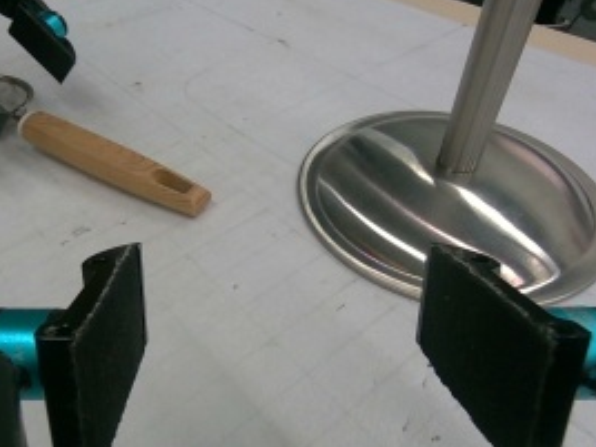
To grasp the wooden handle at (107,161), the gripper must open about 0.02 m.
